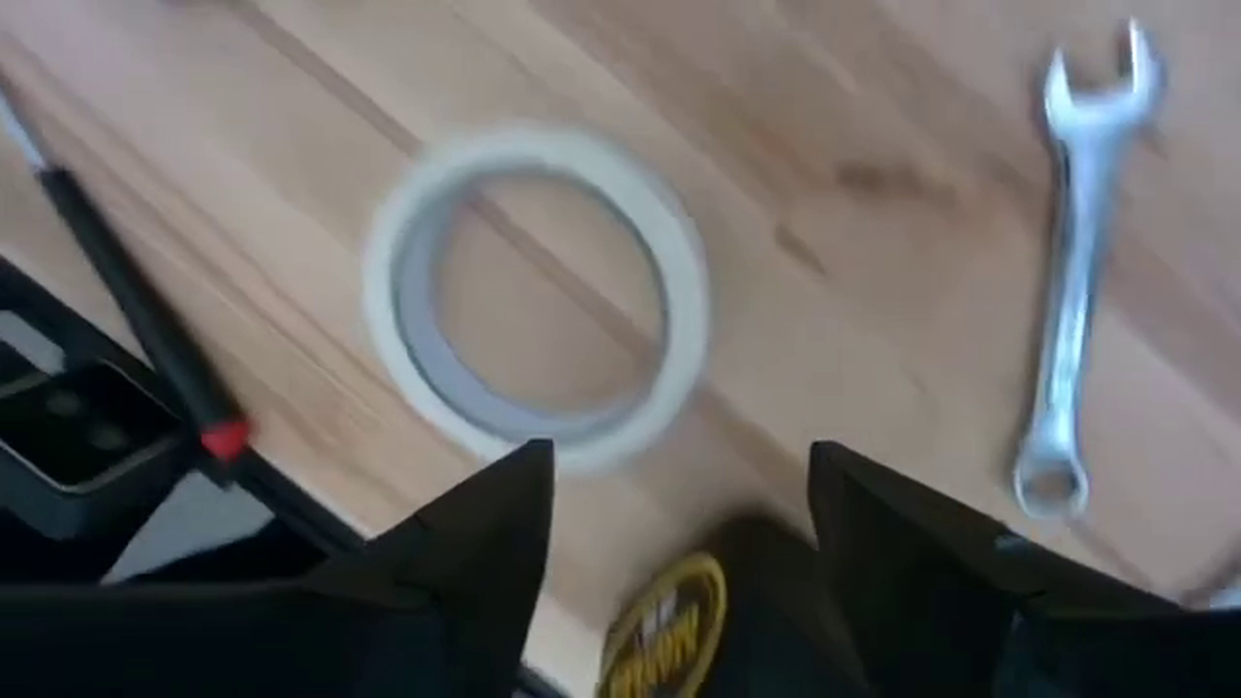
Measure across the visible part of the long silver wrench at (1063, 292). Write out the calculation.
Physical span: about 11.4 cm
Edge pixels: (1025, 511), (1100, 89)
Span in pixels = sqrt((1100 - 1025)^2 + (511 - 89)^2) = 429 px
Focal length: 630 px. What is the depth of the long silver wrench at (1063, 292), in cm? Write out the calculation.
Depth = focal length * physical span / span in pixels = 630 * 11.4 / 429 = 16.7 cm
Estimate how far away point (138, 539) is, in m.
0.239
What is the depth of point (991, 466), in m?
0.180
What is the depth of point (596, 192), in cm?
17.5
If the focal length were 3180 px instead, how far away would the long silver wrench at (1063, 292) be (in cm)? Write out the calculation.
Depth = focal length * physical span / span in pixels = 3180 * 11.4 / 429 = 84.5 cm
